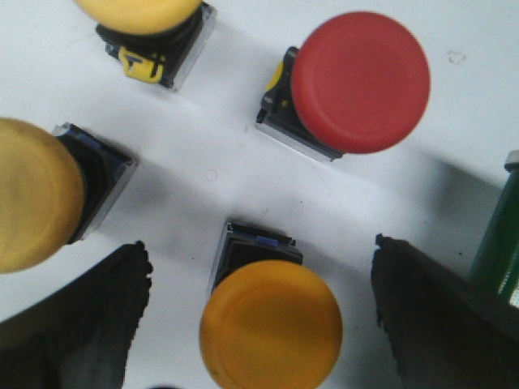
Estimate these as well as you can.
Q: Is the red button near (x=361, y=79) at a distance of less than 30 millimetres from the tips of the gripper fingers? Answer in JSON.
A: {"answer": false}
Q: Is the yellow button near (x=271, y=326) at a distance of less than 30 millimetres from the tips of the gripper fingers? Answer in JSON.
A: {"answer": true}
